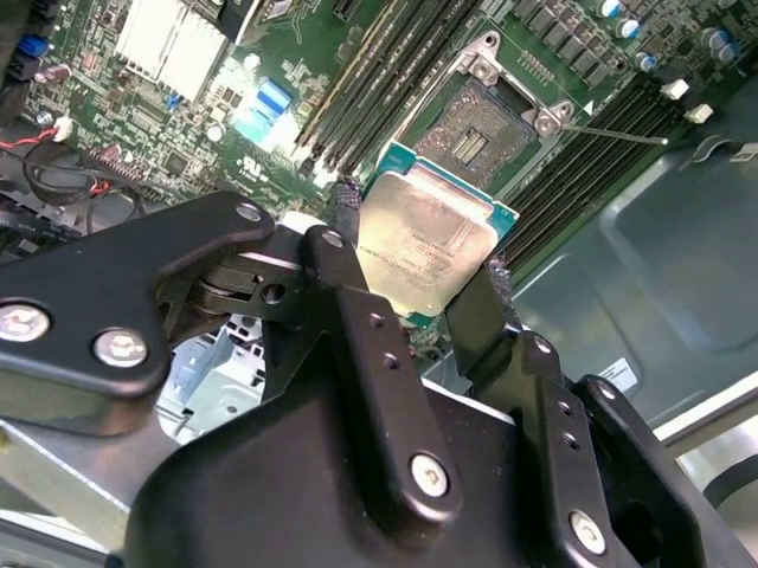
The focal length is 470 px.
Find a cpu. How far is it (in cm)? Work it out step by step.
Position in the image: (426, 243)
Edge pixels: (360, 204), (474, 273)
Span in the image = √((474 − 360)² + (273 − 204)²) = 133 px
True span ≈ 4.2 cm
Distance = focal length × true span / span in the image = 470 × 4.2 / 133 = 14.8 cm
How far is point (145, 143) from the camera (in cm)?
27.4
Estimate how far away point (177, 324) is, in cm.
9.6
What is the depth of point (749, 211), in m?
0.206
